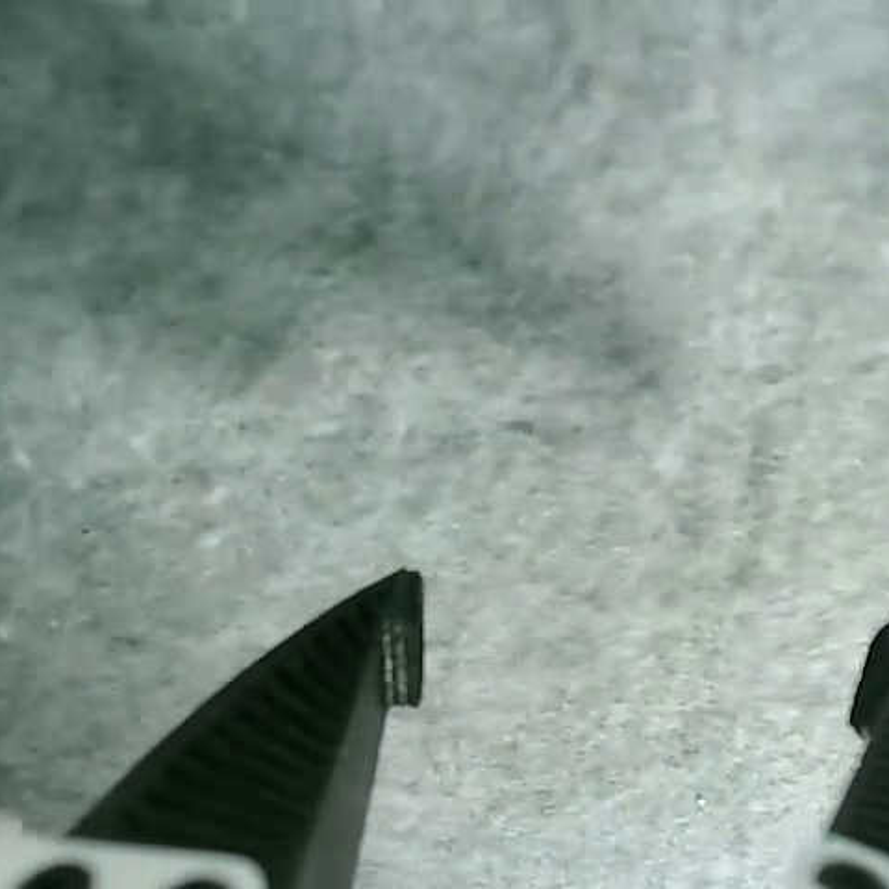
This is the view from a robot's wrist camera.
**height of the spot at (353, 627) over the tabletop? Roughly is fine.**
5 centimeters

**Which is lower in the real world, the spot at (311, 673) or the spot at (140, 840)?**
the spot at (311, 673)

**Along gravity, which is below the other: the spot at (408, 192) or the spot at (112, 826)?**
the spot at (408, 192)

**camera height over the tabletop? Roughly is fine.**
13 centimeters

